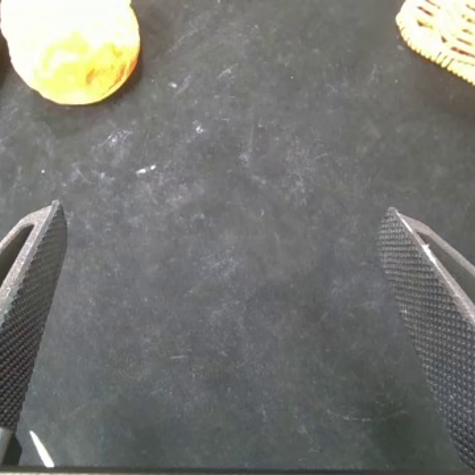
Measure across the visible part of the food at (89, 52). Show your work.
Real span ≈ 7.1 cm
Edge pixels: (9, 52), (137, 52)
Span in pixels = 137 − 9 = 128 px
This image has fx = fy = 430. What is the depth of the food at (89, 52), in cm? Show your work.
Distance from the camera = focal length × real span / span in pixels = 430 × 7.1 / 128 = 23.9 cm
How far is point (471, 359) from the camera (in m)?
0.09
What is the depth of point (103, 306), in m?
0.21
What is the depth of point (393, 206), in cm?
19.6
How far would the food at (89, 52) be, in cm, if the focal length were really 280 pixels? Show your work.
Distance from the camera = focal length × real span / span in pixels = 280 × 7.1 / 128 = 15.5 cm
